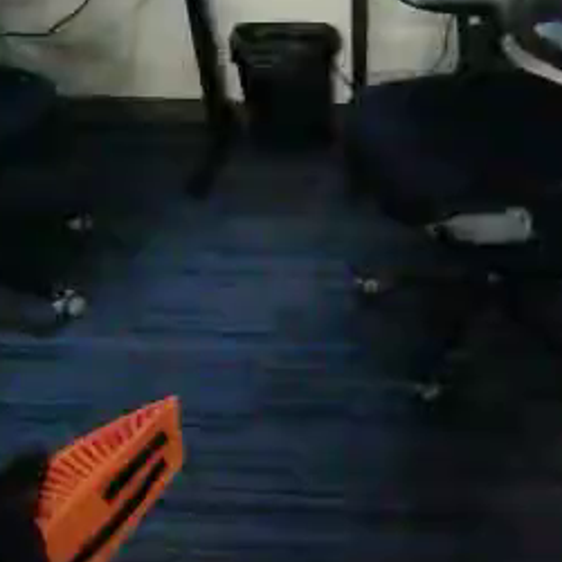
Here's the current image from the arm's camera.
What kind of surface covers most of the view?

A dark blue carpeted floor

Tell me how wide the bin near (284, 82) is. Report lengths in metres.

About 0.34 metres

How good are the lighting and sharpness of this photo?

The photo is dim and rather blurry, with large areas in deep shadow.

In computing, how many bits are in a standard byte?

Eight bits

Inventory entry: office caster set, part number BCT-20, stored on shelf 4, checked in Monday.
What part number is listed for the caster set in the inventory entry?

The listed part number is BCT-20.

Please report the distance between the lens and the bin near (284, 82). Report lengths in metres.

About 1.95 metres

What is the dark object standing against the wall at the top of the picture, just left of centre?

It is a black waste bin.

